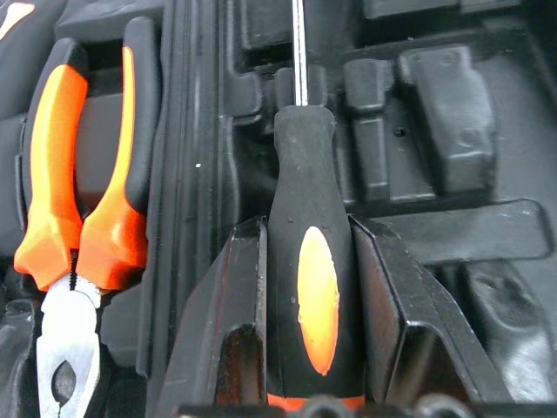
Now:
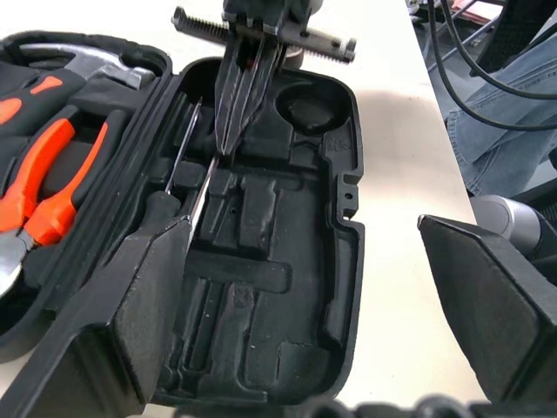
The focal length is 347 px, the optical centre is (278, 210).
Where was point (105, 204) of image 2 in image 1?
[186, 190]
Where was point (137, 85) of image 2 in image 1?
out of view
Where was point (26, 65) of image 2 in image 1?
out of view
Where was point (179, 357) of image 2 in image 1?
out of view
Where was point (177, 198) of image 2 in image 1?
hidden
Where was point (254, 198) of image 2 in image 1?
[441, 95]
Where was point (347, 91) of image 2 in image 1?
out of view
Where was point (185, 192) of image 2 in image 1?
hidden
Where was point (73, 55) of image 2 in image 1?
out of view
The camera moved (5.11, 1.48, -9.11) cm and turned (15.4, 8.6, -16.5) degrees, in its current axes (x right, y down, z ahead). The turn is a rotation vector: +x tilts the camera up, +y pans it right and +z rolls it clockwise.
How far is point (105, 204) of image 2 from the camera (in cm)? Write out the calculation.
Match in image 1: (186, 190)
Lens distortion: small
Corrected for the turn = (186, 190) rotated by (-15.4, -8.6, 16.5) degrees = (123, 249)
Disparity in y = 249 − 204 = 45 px
Pixels from centre = 249 − 210 = 39 px
Depth = (focal length × move down − pixels from centre × move ahead) / disparity = (347 × 1.48 − 39 × (-9.11)) / 45 = (513.56 − (-355.29)) / 45 = 868.85 / 45 = 19.3 cm
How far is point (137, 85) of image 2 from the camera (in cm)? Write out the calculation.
Match in image 1: out of view, so can't triangulate
Depth by eye ≈ 25.4 cm
